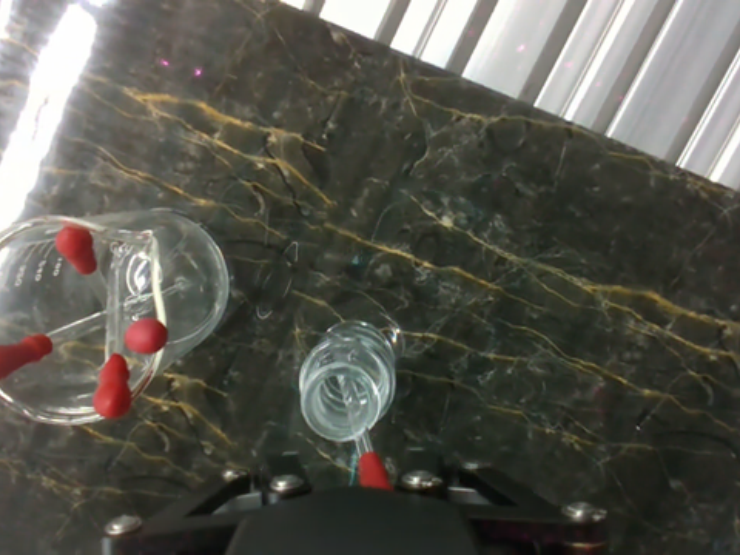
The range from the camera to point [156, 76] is 36.8 centimetres.
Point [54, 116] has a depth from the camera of 37.4 centimetres.
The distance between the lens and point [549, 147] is 35.9 centimetres.
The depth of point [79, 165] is 37.7 centimetres.
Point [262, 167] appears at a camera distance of 37.1 centimetres.
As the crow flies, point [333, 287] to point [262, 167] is 7.5 centimetres.
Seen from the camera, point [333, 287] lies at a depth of 37.7 centimetres.
